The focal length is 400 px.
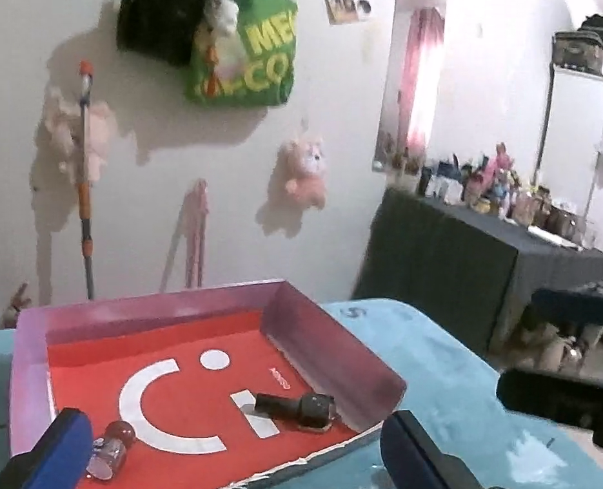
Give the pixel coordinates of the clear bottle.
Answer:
[108,450]

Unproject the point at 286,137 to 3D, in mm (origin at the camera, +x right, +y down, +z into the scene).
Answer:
(-44, -379, 1378)

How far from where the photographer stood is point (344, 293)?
177.4 centimetres

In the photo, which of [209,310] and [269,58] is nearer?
[209,310]

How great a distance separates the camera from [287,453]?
312mm

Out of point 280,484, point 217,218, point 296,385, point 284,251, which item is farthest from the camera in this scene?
point 284,251

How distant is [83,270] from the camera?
46.52 inches

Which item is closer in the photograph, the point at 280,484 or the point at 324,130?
the point at 280,484

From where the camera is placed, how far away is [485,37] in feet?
5.478

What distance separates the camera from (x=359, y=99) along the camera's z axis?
1464 millimetres

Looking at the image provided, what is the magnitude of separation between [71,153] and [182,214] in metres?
0.438

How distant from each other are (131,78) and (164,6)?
0.281 m

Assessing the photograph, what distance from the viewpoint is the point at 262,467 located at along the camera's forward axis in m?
0.292

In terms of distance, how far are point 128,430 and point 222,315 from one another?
0.201 m

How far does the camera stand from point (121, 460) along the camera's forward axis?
0.812 feet

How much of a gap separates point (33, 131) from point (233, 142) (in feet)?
2.121

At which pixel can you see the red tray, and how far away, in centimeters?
(302, 317), 46.7 centimeters

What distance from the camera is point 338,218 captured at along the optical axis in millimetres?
1609

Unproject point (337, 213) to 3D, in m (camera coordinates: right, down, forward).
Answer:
(0.146, -0.125, 1.597)

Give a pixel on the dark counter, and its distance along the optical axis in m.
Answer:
(483,230), 1.247 m
